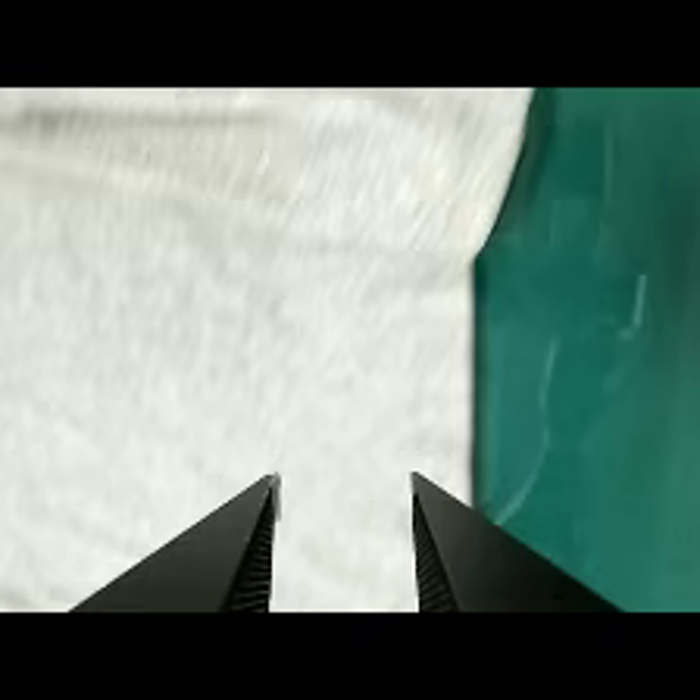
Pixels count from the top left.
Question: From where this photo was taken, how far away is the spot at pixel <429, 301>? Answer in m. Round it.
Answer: 0.31 m.

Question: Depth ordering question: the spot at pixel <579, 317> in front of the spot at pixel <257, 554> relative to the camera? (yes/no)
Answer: No.

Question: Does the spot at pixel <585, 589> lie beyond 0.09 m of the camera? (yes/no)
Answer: Yes.

